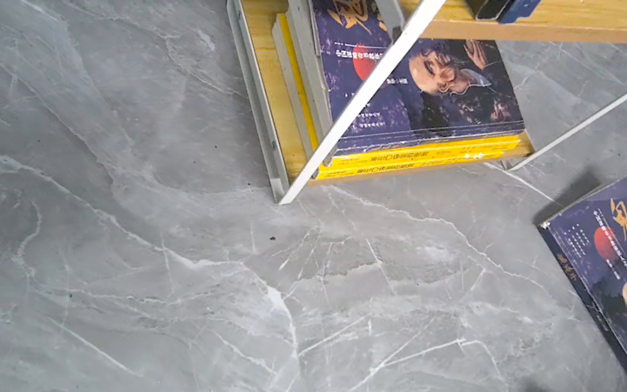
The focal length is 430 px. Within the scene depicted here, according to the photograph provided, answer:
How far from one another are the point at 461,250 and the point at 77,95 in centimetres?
36.5

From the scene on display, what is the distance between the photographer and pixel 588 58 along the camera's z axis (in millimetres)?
663

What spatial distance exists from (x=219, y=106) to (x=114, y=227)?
0.440 feet

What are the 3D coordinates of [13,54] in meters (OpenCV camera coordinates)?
(-0.237, -0.105, 0.329)

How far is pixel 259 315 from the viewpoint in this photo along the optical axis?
32.8 centimetres

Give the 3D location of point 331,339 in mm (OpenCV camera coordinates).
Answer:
(13, 105, 343)

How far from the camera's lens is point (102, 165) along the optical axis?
1.062ft

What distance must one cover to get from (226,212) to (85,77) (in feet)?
0.51

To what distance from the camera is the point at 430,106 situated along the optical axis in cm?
36.6

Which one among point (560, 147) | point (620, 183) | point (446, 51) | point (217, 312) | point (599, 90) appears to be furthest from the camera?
point (599, 90)

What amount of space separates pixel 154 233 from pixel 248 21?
0.19m

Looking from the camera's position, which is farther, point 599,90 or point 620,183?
point 599,90

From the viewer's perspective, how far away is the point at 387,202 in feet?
1.35

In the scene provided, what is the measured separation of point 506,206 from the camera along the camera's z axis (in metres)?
0.47

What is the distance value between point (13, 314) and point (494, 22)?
32.2 centimetres

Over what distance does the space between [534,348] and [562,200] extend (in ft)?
0.60

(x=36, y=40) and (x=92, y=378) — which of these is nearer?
(x=92, y=378)

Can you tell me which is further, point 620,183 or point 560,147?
point 560,147

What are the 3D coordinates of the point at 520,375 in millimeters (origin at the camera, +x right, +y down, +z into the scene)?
(186, 151, 398)

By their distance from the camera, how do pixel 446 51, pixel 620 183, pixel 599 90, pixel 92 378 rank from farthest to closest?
pixel 599 90 > pixel 620 183 > pixel 446 51 > pixel 92 378

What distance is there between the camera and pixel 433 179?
0.45m

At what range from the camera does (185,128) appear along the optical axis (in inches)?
14.21

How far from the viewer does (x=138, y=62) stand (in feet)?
1.21
